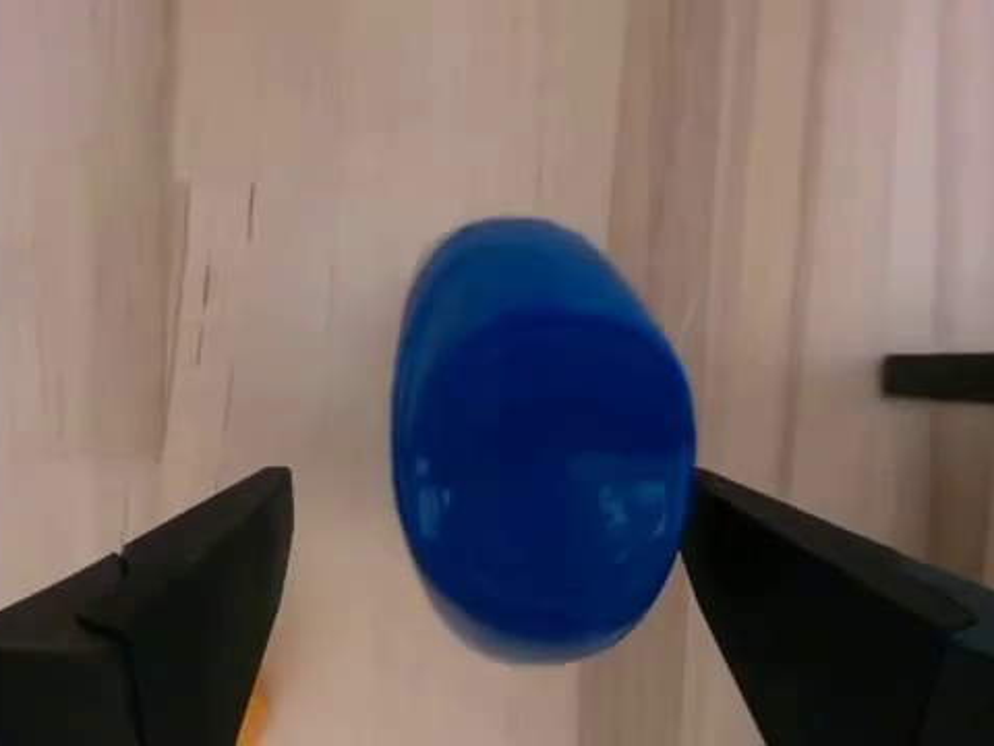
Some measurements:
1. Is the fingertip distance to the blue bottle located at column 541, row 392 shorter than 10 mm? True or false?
False
